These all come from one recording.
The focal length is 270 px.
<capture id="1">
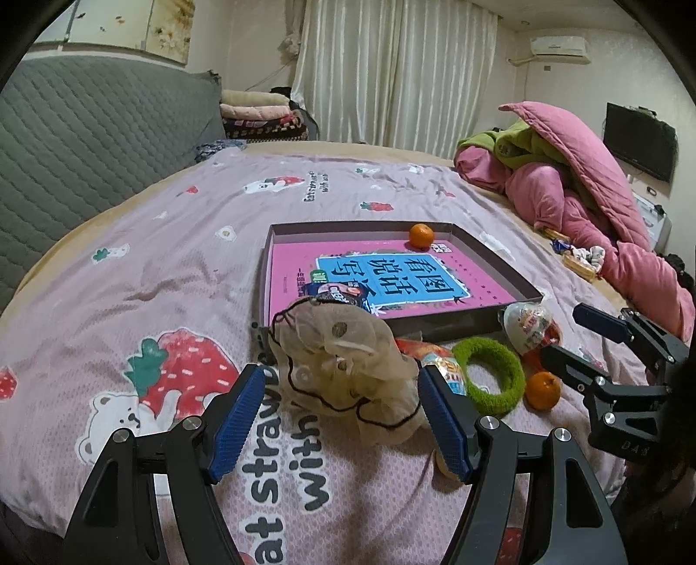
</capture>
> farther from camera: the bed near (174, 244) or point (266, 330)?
the bed near (174, 244)
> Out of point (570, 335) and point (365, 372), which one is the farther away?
point (570, 335)
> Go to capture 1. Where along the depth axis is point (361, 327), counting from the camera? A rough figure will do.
14 cm
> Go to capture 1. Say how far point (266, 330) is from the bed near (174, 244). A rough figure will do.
27 cm
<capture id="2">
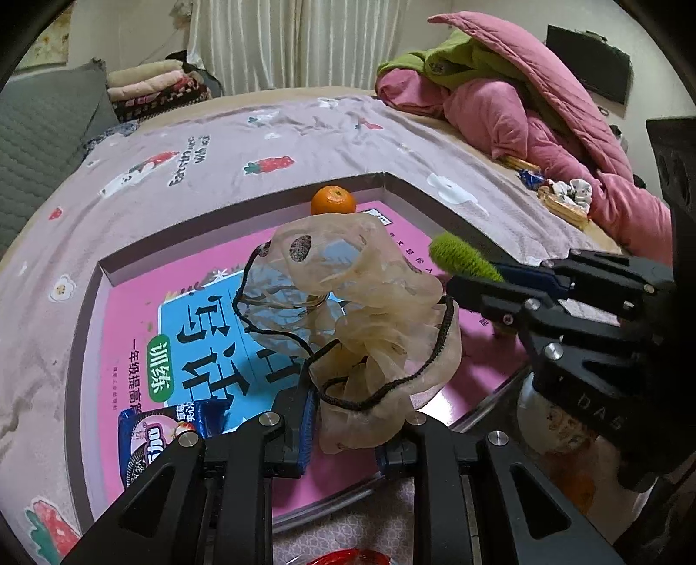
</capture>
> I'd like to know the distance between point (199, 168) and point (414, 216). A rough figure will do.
33 cm
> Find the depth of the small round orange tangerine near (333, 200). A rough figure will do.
21 cm
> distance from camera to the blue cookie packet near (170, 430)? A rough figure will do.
9 cm
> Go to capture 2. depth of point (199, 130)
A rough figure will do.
49 cm
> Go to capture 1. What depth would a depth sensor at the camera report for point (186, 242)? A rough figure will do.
35 cm
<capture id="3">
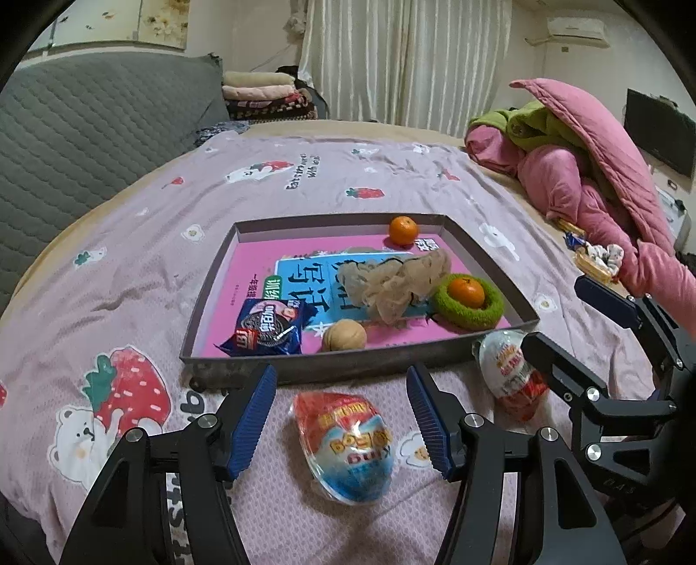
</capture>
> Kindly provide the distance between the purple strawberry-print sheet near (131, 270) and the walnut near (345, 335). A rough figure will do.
31 cm
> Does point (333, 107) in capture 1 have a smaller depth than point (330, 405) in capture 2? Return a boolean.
false
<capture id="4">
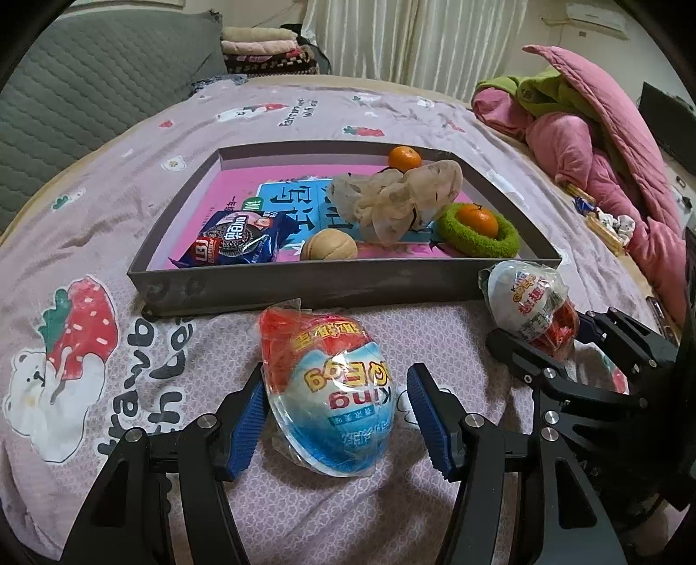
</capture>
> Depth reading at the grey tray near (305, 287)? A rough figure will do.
14 cm
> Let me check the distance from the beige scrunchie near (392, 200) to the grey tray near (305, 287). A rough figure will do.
8 cm
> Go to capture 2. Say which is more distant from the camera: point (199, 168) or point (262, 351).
point (199, 168)
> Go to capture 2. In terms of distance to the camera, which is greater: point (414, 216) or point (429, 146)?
point (429, 146)
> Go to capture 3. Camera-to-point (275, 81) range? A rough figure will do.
134 cm
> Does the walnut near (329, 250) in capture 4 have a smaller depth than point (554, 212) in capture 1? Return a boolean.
true
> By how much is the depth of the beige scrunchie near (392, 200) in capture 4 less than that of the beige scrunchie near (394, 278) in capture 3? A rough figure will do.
5 cm
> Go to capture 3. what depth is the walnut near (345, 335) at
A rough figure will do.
19 cm
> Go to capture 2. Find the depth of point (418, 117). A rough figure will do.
66 cm
